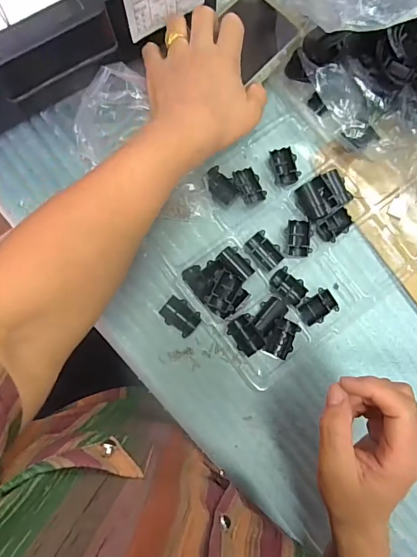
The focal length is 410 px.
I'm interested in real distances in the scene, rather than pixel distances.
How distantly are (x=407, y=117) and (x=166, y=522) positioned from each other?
42.5 centimetres

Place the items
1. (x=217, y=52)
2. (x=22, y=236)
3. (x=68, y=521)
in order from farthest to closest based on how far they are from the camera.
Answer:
(x=217, y=52) > (x=22, y=236) > (x=68, y=521)

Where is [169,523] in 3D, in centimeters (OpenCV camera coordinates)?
(-2.3, 14.5, 23.9)

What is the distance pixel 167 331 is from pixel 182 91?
0.22m

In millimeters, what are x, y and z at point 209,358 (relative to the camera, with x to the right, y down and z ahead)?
(2, 81, 410)

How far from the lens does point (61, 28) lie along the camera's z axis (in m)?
0.32

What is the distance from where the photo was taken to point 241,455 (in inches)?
15.79

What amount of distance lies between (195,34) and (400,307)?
329 millimetres

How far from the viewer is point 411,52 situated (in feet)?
1.26

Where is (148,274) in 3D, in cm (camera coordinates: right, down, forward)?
(-5.8, -0.3, 41.5)

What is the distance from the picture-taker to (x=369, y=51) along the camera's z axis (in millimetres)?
410

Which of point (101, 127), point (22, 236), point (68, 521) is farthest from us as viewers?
point (101, 127)

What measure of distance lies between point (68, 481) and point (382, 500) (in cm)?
20.3

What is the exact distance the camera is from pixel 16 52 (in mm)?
319

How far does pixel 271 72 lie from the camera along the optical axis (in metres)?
0.43

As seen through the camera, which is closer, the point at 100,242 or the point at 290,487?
the point at 100,242

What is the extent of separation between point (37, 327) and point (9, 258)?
47 millimetres

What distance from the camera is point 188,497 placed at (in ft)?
0.89

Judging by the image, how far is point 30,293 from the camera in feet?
0.91

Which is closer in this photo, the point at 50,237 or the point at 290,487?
the point at 50,237

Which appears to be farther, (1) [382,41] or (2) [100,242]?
(1) [382,41]

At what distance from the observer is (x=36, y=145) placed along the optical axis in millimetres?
433

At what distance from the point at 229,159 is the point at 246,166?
1.9 cm
